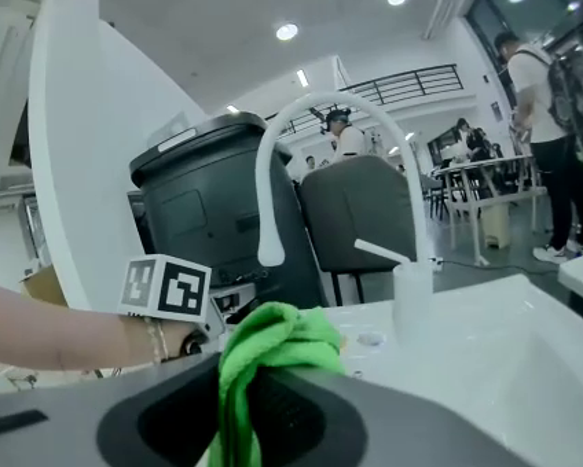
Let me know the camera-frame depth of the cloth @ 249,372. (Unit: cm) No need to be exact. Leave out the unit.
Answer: 8
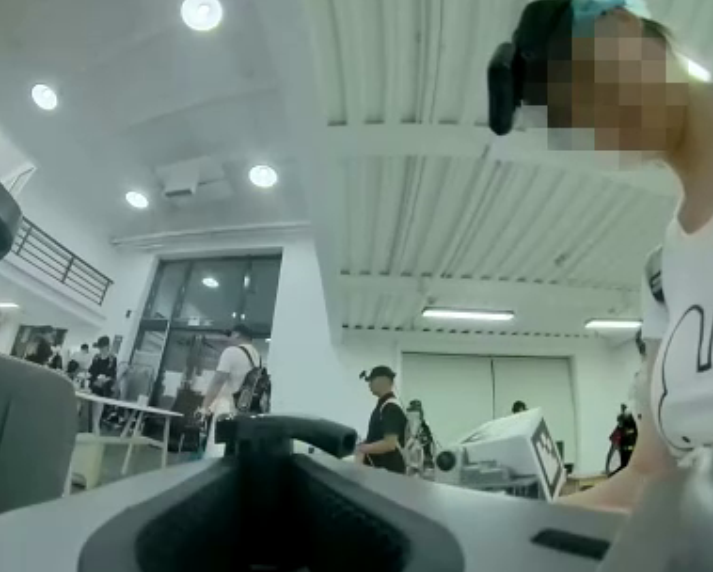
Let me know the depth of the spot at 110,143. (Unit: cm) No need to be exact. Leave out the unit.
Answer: 342
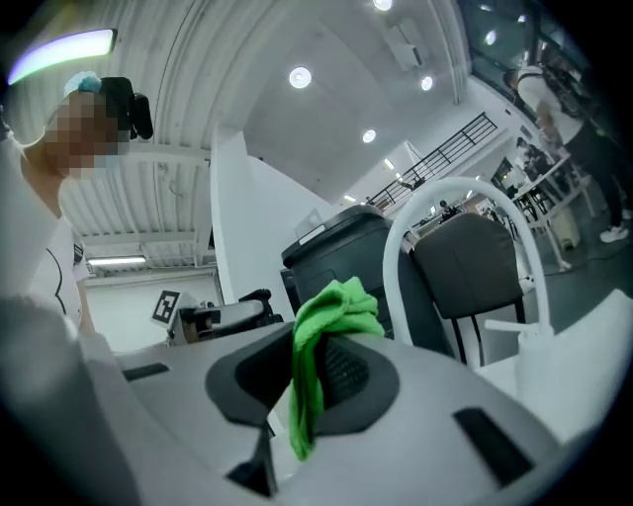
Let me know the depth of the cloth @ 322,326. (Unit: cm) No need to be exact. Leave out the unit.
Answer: 9
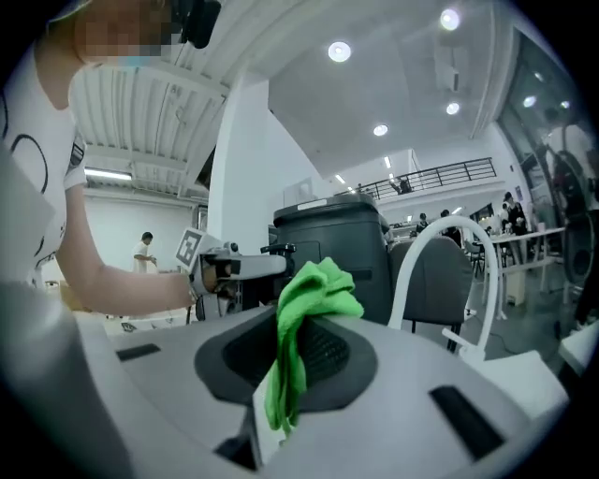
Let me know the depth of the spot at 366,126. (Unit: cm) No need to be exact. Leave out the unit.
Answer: 348
